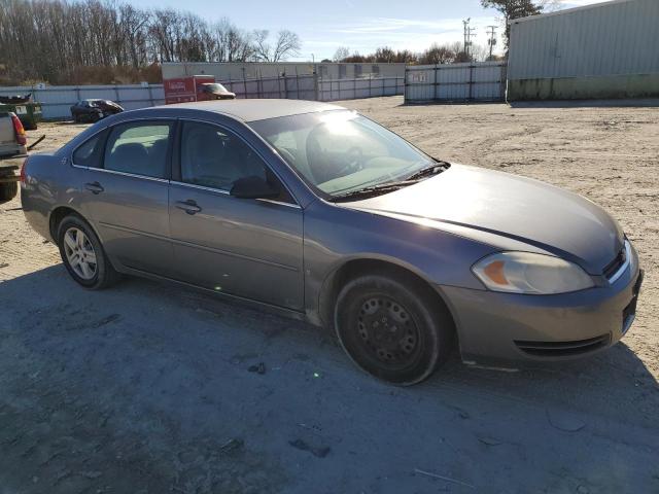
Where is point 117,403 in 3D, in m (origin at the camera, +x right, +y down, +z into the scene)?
(-1.25, 0.93, 3.07)

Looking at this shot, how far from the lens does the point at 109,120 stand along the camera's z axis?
4.55 m

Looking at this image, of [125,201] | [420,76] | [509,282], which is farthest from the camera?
[420,76]

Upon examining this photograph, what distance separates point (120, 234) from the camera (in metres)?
4.33

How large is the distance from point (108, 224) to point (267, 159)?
5.84 ft

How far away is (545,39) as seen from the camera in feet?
105

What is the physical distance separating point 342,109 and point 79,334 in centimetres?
276

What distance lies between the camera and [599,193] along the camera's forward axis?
7.38 m

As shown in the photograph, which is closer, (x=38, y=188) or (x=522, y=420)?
(x=522, y=420)

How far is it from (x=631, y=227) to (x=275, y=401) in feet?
15.2

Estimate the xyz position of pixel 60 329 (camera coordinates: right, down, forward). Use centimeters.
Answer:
(-208, 64, 403)

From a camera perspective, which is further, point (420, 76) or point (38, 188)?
point (420, 76)

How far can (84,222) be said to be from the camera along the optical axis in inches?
182

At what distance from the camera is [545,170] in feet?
30.8

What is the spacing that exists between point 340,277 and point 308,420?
2.81ft

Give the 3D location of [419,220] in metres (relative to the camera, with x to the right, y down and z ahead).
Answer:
(0.50, -0.15, 2.92)

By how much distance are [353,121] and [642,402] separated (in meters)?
2.80

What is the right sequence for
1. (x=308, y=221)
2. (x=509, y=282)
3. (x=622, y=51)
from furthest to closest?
1. (x=622, y=51)
2. (x=308, y=221)
3. (x=509, y=282)

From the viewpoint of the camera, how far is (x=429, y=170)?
3938mm

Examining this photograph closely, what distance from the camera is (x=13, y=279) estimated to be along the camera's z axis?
5148 mm

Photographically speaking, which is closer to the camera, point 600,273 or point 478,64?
point 600,273

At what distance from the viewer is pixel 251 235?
136 inches

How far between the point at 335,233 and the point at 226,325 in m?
1.40
